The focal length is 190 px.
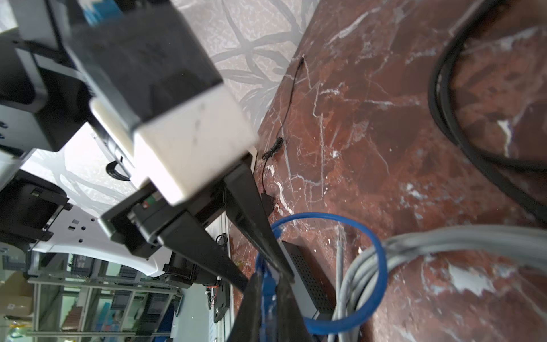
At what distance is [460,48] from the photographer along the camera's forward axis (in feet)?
0.551

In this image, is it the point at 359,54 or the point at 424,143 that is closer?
the point at 424,143

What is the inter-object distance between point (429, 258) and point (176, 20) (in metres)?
0.200

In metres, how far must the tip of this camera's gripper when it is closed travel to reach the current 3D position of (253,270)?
0.295

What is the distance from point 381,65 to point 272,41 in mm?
425

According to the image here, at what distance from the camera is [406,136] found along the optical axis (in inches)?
7.41

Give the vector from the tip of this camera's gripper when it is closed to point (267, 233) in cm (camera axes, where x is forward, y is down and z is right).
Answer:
(3.4, -1.2, 0.1)

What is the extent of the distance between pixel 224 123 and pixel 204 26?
0.614 meters

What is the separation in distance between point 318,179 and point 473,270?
17.6 centimetres

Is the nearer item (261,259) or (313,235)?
(261,259)

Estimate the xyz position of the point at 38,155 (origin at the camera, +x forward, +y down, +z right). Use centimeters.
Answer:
(56.9, -4.7, -67.4)

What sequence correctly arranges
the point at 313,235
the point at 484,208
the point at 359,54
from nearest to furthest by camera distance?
the point at 484,208, the point at 313,235, the point at 359,54

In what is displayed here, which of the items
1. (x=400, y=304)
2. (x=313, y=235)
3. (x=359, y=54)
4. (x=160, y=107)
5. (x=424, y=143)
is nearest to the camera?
(x=160, y=107)

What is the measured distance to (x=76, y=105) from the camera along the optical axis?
5.88 inches

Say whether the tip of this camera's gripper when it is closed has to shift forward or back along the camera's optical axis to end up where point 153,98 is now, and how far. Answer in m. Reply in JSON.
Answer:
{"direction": "back", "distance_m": 0.045}

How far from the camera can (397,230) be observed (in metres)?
0.169

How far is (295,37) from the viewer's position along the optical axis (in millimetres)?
577

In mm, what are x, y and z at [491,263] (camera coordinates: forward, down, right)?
(117, 52, 137)

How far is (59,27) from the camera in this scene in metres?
0.111

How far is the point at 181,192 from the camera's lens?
0.168 ft

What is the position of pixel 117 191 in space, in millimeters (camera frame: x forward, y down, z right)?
(671, 64, -517)

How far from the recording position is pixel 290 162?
37.3 centimetres

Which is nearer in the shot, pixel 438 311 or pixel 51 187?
pixel 438 311

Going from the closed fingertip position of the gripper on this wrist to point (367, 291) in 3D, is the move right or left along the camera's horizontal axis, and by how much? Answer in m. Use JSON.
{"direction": "right", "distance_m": 0.088}

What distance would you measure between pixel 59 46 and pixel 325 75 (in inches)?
13.68

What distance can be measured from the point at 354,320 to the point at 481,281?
0.282 feet

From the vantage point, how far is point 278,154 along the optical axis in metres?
0.427
